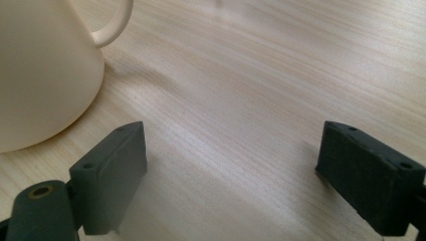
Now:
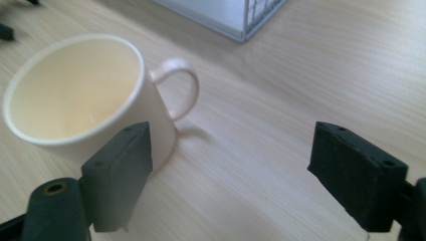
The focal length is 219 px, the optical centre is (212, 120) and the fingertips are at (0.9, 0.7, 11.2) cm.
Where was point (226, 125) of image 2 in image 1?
[191, 62]
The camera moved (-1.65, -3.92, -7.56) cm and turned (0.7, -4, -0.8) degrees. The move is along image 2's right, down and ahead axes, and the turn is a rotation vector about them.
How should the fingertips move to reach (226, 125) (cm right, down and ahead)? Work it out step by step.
In image 1: (191, 62)
Lens distortion: small
With the camera's turn undone = (191, 62) rotated by (-0.7, 4, 0.8) degrees = (207, 65)
Shift in y = 65 - 125 = -60 px
Pixels from centre = 65 - 120 = -55 px
Depth = (focal length * move down - pixels from centre * move ahead) / shift = (219 * (-3.92) - (-55) * (-7.56)) / (-60) = (-858.48 - 415.8) / (-60) = -1274.28 / (-60) = 21.2 cm
Right of the camera = (x - centre x) * depth / focal length = (226 - 212) * 21.2 / 219 = 1.4 cm
Down from the camera = (y - centre y) * depth / focal length = (125 - 120) * 21.2 / 219 = 0.5 cm
From the fingertips = (right, down, depth) - fingertips = (1.4, 0.5, 21.2) - (0.9, 0.7, 11.2) = (0.5, -0.2, 10.0) cm
Between the fingers? no
